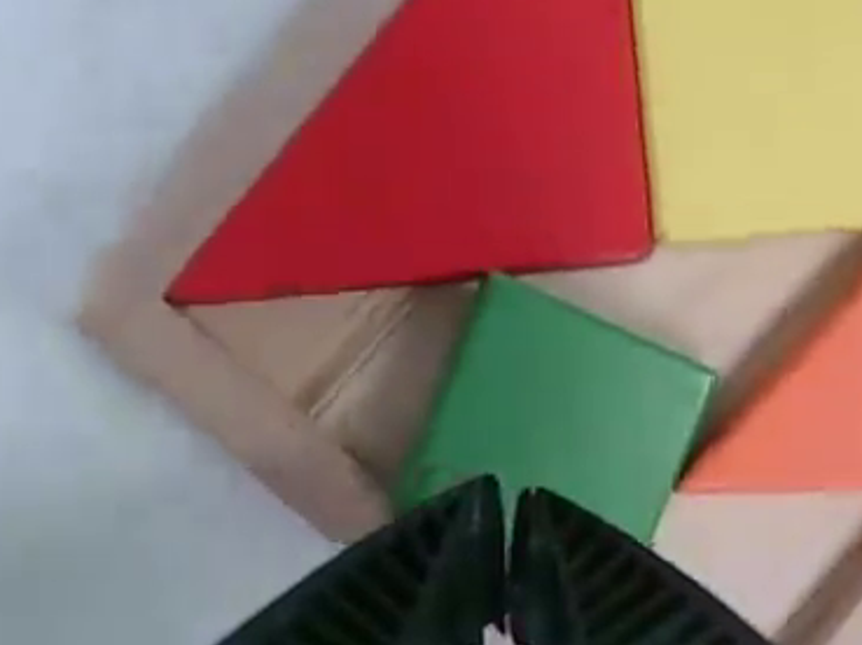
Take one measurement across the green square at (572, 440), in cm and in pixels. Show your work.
Real size ≈ 3.6 cm
Opposite edges: (442, 385), (674, 484)
Size in pixels = √((674 − 442)² + (484 − 385)²) = 252 px
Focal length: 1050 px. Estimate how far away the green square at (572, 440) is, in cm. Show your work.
Depth = focal length × real size ÷ size in pixels = 1050 × 3.6 ÷ 252 = 15.0 cm
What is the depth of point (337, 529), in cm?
15.0
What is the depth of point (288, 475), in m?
0.150
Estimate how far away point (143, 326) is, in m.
0.149
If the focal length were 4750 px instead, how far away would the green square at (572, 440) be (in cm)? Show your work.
Depth = focal length × real size ÷ size in pixels = 4750 × 3.6 ÷ 252 = 67.9 cm
